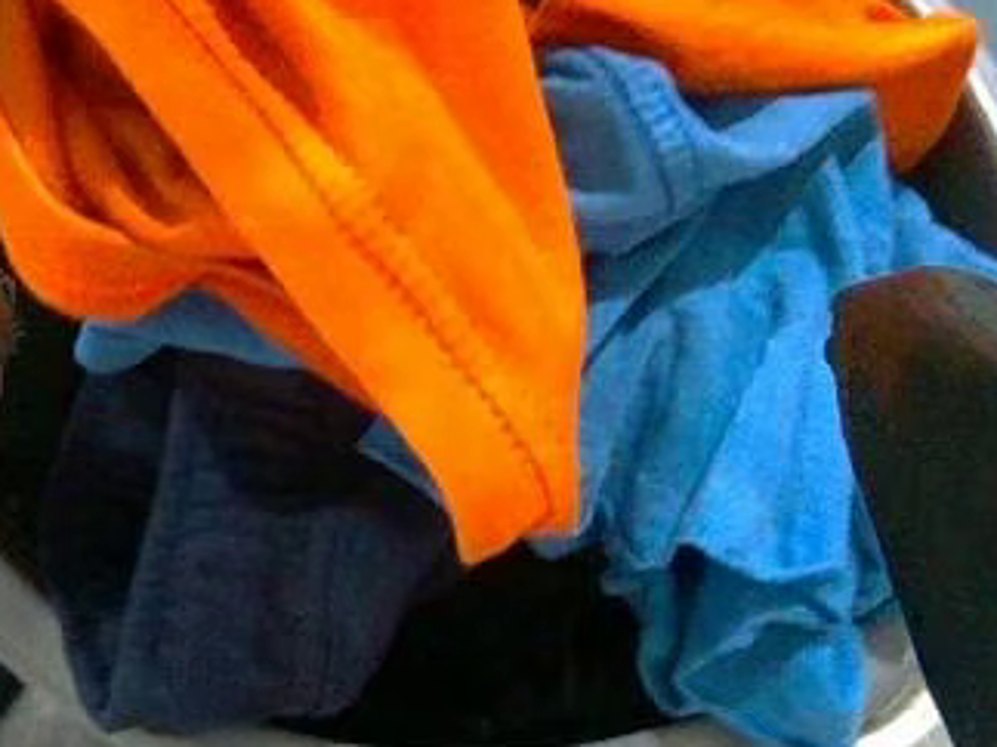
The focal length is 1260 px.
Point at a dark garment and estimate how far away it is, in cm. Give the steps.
Pixel: (233, 560)
Edges: (222, 358), (267, 717)
Span in the image = sqrt((267 - 222)^2 + (717 - 358)^2) = 362 px
True span ≈ 7.0 cm
Depth = focal length * true span / span in the image = 1260 * 7.0 / 362 = 24.4 cm
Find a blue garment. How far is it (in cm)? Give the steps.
Pixel: (726, 217)
Edges: (681, 713), (787, 96)
Span in the image = sqrt((787 - 681)^2 + (713 - 96)^2) = 626 px
True span ≈ 12.8 cm
Depth = focal length * true span / span in the image = 1260 * 12.8 / 626 = 25.8 cm
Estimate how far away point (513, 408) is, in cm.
20.7
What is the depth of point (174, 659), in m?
0.230
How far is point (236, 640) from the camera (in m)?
0.235
